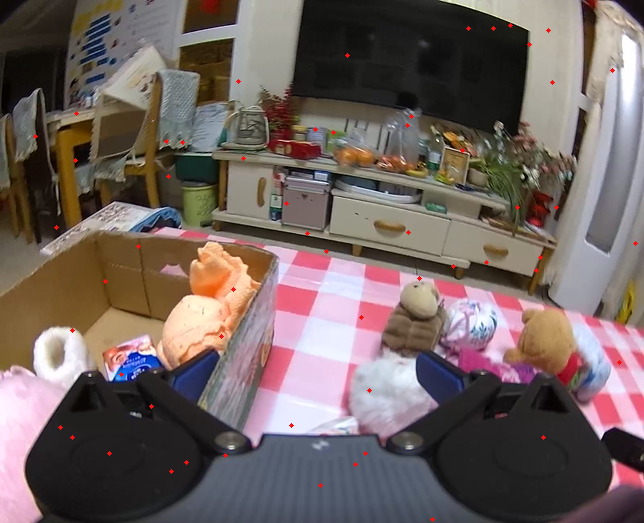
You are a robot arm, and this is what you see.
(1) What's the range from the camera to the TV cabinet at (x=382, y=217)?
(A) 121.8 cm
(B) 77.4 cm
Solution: A
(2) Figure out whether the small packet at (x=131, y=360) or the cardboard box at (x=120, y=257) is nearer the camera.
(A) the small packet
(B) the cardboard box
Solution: A
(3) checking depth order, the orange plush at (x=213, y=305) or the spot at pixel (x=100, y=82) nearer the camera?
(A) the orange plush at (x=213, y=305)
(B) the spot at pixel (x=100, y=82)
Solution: A
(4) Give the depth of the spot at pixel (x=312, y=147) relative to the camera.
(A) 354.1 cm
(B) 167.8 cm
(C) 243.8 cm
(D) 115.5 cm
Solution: D
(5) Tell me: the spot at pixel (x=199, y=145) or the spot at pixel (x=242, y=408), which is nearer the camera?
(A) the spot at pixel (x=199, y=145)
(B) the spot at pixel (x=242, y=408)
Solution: B
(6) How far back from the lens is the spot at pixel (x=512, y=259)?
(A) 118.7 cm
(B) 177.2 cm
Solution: A
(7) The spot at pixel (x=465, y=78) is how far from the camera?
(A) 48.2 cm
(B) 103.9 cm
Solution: B
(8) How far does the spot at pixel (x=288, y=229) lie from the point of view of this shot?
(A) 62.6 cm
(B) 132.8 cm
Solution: B
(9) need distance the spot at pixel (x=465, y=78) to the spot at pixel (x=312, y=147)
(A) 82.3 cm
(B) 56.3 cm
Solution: A
